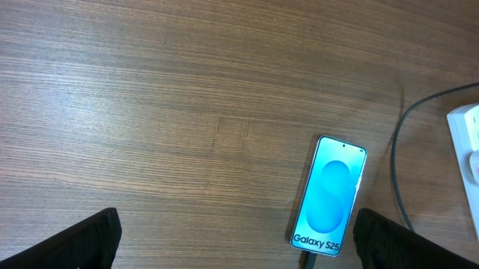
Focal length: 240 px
How much approach distance remains between the fingertips and the phone? Tell me briefly.
Approx. 7.2 inches.
The socket, relative to the gripper: left side or right side? Tell me briefly.
I'm going with right.
Looking at the gripper, is the phone off to its left or its right? Tell me briefly.
The answer is right.
What's the depth to the socket? Tell me briefly.
Around 13.0 inches.
